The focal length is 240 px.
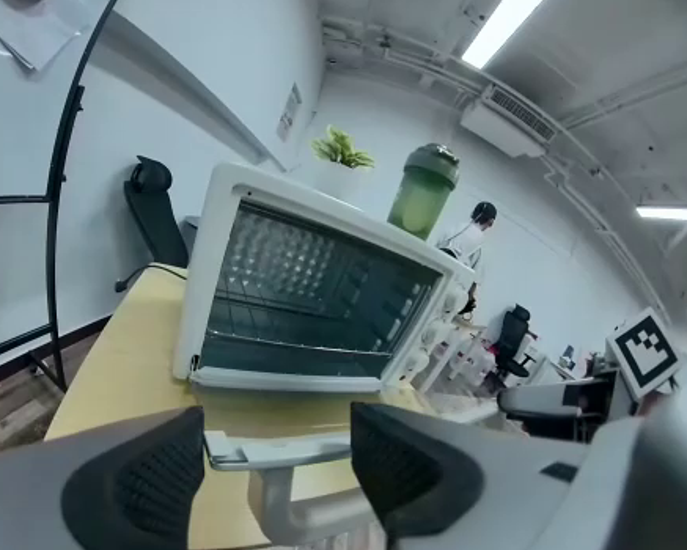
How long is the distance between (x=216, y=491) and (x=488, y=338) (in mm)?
4164

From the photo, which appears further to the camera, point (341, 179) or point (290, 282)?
point (290, 282)

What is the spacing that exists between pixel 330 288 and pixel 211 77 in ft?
4.38

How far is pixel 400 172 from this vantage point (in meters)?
3.10

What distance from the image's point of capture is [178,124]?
1022 mm

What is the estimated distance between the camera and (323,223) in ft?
0.81

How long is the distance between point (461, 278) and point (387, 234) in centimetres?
18.5

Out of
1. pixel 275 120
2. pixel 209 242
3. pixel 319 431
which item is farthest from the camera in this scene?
pixel 275 120

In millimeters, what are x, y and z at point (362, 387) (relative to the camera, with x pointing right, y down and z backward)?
(38, 188, -384)

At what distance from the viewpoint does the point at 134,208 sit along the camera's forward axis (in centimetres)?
72.8

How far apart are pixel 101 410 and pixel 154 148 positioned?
1.36 meters

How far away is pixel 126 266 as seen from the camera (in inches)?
38.99

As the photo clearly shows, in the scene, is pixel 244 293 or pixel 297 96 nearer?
pixel 244 293

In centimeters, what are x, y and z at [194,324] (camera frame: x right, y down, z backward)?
(-15.4, 5.2, -21.1)

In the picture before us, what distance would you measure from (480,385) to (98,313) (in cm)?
403.4

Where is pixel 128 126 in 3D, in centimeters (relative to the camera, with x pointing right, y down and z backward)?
(-92.5, -72.2, -69.3)

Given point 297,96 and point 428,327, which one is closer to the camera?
point 428,327

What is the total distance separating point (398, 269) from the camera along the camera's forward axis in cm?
44.9

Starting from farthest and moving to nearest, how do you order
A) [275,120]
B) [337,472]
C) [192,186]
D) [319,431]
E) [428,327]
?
[275,120]
[192,186]
[428,327]
[319,431]
[337,472]

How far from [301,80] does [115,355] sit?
2.95 metres

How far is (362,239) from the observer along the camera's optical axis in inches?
10.94

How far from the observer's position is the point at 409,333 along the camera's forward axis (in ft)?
1.30

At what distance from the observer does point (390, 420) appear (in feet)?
0.26
